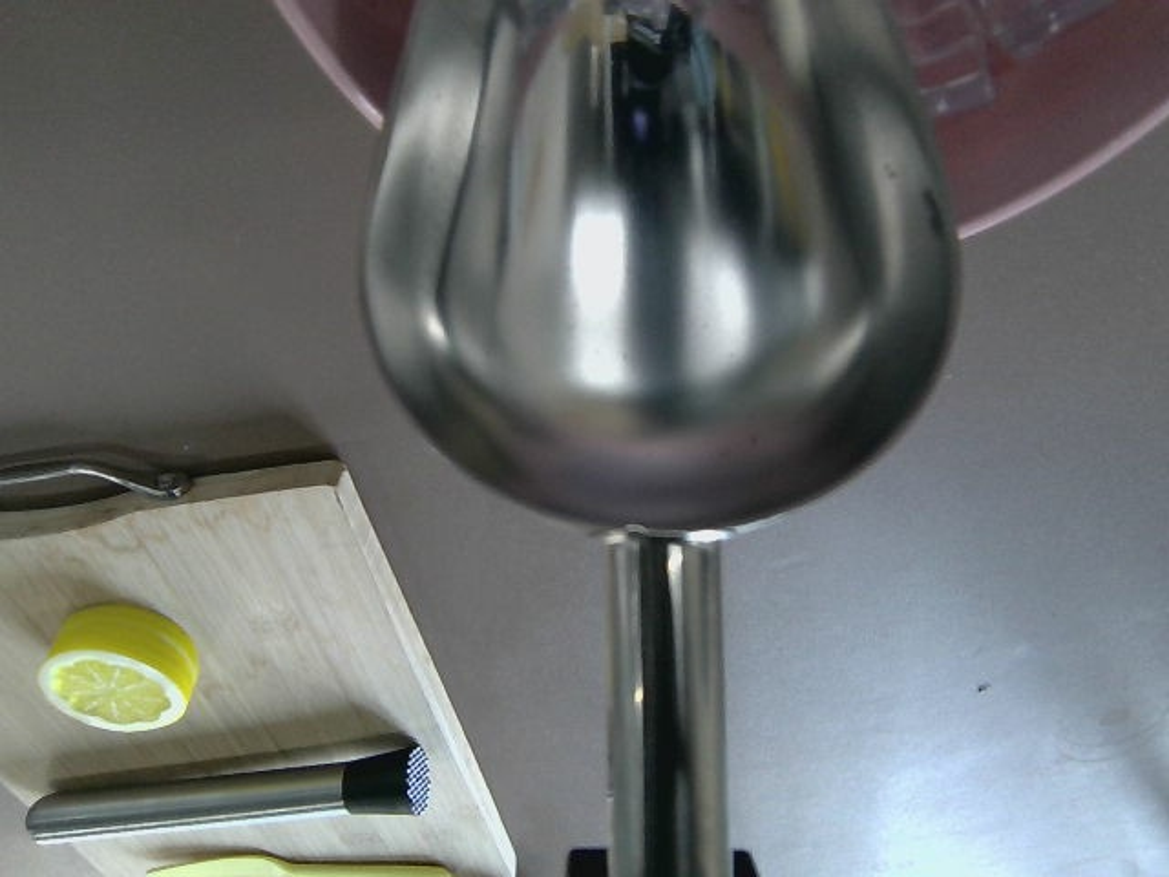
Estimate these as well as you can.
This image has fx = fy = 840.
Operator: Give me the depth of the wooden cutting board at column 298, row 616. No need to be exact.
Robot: 357 millimetres
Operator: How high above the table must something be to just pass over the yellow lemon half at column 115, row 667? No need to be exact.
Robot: 40 millimetres
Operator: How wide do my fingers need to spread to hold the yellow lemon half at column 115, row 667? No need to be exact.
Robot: 58 millimetres
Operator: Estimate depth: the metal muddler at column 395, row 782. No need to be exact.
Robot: 399 millimetres
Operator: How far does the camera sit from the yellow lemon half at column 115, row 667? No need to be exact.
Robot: 340 millimetres
